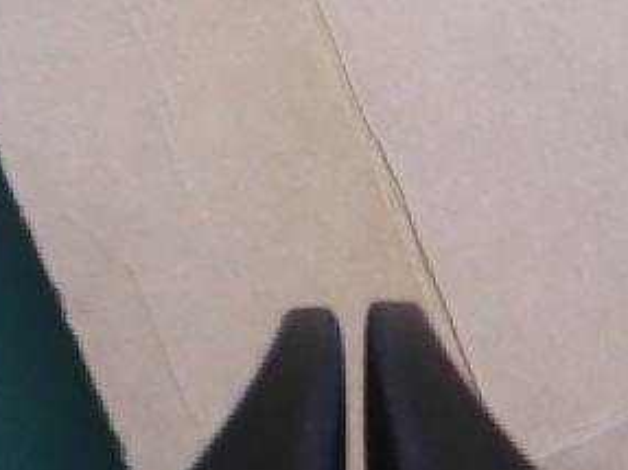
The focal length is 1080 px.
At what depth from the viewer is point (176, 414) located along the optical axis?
0.973ft

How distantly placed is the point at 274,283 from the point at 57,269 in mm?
57

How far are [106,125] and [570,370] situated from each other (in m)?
0.143

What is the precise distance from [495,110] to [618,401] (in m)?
0.087

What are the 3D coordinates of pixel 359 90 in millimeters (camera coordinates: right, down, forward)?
(13, -40, 296)

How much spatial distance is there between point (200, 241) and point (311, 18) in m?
0.068

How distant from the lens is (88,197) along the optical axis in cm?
29.2

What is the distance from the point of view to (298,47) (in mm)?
294

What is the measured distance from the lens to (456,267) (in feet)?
0.986

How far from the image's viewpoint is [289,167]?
11.64 inches

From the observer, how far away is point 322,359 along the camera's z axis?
0.339ft

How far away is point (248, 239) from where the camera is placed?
0.971ft

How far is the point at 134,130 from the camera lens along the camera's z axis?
292mm

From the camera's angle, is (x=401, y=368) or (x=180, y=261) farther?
(x=180, y=261)

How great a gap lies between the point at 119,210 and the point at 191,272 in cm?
2.5

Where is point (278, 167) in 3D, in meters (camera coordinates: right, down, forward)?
(-0.010, -0.019, 0.296)

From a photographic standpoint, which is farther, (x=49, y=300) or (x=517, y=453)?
(x=49, y=300)

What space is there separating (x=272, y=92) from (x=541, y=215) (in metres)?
0.082

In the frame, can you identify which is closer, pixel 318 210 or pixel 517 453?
pixel 517 453

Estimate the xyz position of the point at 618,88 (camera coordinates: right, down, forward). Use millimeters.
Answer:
(86, -41, 300)

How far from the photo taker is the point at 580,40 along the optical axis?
0.298 metres
